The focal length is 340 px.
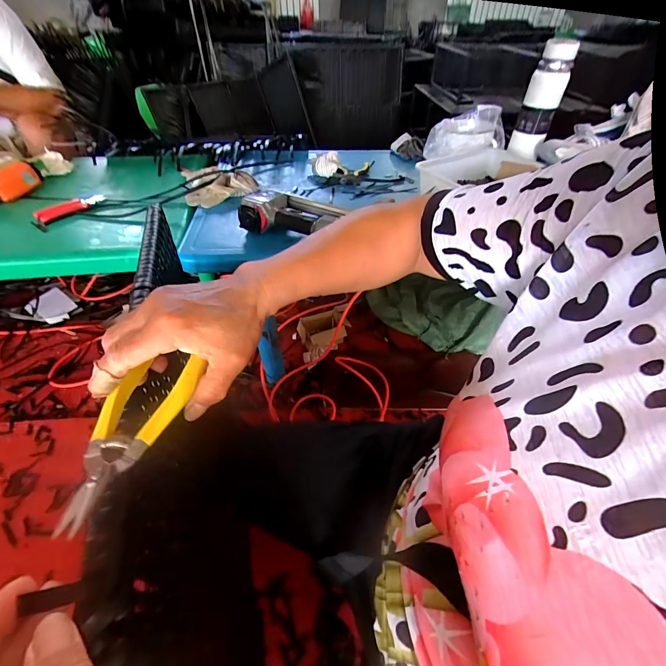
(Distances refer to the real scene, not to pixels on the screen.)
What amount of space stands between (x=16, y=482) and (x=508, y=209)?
1.144m

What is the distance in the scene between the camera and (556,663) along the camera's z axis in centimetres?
15.3

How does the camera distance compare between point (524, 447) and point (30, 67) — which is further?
point (30, 67)

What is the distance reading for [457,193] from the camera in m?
0.302

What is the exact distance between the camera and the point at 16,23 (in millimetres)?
1161

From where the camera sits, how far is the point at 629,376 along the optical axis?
0.167 m

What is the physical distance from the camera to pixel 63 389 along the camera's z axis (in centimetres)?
98.4

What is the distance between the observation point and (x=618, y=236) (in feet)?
0.647

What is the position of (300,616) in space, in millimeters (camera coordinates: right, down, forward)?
(-65, 562, 679)

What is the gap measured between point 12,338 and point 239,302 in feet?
4.335

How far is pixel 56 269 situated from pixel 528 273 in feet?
2.573

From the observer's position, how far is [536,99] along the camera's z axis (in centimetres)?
84.3

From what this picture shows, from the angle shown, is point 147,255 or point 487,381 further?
point 147,255

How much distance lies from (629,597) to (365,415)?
0.825 meters

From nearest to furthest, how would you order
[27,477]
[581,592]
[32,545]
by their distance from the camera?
[581,592]
[32,545]
[27,477]

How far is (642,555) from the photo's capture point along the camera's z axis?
141 mm

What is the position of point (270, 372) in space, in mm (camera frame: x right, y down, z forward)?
(-187, 120, 1034)

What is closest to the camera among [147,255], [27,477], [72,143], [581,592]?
[581,592]

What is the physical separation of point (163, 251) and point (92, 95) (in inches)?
36.50

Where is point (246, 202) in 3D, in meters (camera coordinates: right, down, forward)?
(-0.165, -0.250, 0.654)

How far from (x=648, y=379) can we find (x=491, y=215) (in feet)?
0.509

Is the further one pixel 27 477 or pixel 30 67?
pixel 30 67

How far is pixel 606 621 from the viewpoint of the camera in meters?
0.144
